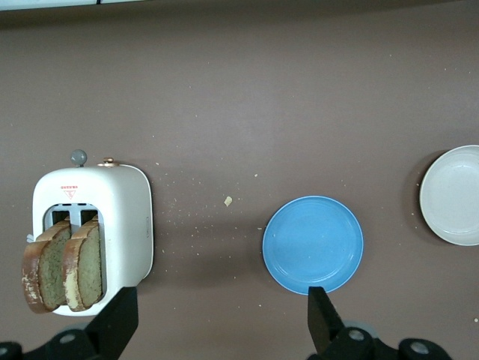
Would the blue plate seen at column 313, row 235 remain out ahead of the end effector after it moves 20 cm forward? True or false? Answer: true
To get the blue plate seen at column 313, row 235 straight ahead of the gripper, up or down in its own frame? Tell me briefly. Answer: The gripper should go down.
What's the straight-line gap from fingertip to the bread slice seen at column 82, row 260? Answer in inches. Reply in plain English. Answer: Straight-line range from the fingertips to the bread slice seen at column 82, row 260: 11.1 in.
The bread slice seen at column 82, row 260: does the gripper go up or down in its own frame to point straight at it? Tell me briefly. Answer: It's down.
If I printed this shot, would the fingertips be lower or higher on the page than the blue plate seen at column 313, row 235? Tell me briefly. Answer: The fingertips are lower in the shot.
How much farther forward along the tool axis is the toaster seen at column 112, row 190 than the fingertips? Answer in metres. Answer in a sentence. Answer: For the fingertips to be even with the toaster seen at column 112, row 190, the arm must advance 0.260 m.
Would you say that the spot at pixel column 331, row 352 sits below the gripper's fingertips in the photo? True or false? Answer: True.
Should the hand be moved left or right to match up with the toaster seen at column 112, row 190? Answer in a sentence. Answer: To line up with the toaster seen at column 112, row 190, the gripper must shift left.
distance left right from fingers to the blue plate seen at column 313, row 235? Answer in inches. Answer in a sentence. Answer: Taken left-right from the claw, the blue plate seen at column 313, row 235 is located 6.0 in to the right.
